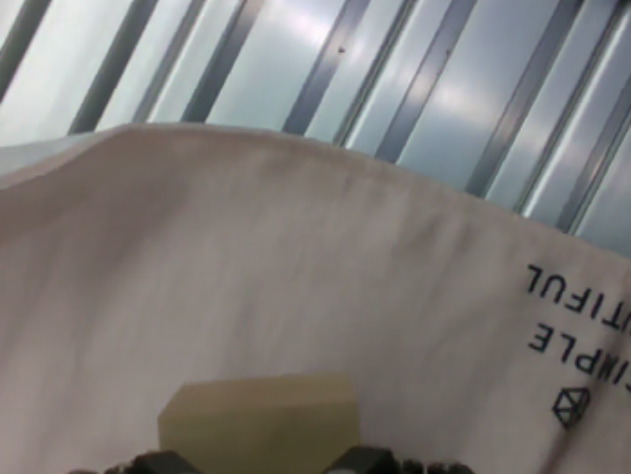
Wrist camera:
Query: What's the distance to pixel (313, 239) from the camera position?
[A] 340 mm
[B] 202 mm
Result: A
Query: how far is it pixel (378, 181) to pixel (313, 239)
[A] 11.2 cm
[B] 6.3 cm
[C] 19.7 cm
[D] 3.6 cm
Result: D
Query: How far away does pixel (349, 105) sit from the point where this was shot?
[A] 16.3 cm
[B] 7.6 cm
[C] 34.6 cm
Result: C
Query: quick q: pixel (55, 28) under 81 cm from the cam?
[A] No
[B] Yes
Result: B
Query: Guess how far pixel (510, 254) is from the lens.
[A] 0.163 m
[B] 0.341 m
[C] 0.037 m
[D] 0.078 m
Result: B
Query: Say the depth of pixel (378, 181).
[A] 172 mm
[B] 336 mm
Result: B
